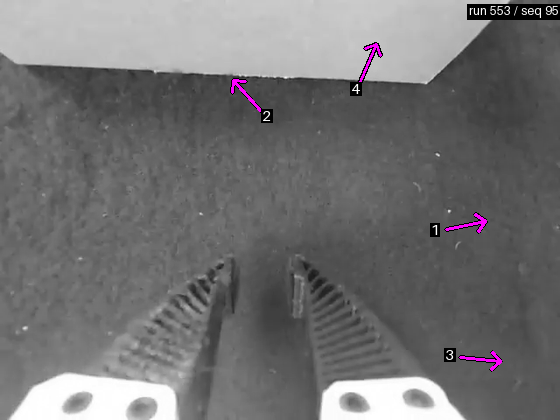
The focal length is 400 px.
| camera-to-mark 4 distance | 0.128 m |
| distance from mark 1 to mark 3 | 0.048 m |
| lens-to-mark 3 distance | 0.134 m |
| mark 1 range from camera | 0.146 m |
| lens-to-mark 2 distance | 0.152 m |
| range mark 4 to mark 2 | 0.054 m |
